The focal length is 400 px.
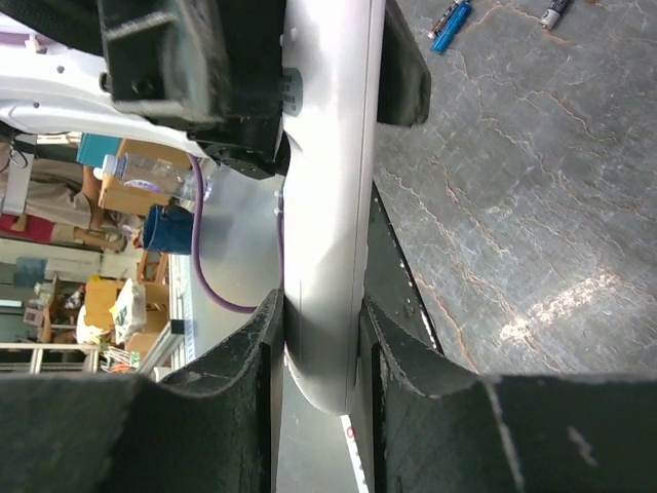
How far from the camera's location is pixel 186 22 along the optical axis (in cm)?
8.5

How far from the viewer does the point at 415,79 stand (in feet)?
0.33

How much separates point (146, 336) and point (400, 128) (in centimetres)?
266.2

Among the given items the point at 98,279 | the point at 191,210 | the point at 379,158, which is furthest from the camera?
the point at 98,279

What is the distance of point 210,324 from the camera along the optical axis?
66.0 centimetres

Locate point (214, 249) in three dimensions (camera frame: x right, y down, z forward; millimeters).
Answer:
(-198, 3, 705)

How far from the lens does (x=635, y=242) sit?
8.44 inches

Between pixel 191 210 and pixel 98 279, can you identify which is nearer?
pixel 191 210

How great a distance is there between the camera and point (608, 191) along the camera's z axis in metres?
0.23

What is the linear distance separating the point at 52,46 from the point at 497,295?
1.167ft

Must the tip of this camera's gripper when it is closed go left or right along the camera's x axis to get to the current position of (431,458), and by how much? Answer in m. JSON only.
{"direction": "right", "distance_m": 0.016}

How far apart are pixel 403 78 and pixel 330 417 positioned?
350 mm

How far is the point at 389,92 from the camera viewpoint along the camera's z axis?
10.7 centimetres

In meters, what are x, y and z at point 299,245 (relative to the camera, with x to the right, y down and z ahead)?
(-0.008, 0.000, 0.119)

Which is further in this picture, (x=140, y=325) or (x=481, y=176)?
(x=140, y=325)

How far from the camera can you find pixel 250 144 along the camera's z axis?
0.36 metres

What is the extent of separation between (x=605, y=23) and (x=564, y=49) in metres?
0.02

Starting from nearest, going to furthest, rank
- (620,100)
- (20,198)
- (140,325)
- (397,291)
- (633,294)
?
(633,294) < (620,100) < (397,291) < (20,198) < (140,325)

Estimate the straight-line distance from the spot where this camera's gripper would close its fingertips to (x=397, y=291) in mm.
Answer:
207

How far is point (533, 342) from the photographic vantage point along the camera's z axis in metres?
0.25

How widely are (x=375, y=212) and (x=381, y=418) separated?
1.050 ft

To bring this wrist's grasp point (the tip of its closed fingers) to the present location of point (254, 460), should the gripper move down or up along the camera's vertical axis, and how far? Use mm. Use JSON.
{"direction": "down", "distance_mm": 20}

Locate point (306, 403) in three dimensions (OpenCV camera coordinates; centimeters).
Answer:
(-2.1, 16.2, 41.7)

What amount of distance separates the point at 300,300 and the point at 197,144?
0.930ft

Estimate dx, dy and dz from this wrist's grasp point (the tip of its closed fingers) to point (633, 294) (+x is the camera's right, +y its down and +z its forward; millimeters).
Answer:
(166, 7, 62)

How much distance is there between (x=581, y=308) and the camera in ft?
0.76

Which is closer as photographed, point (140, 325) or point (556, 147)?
point (556, 147)
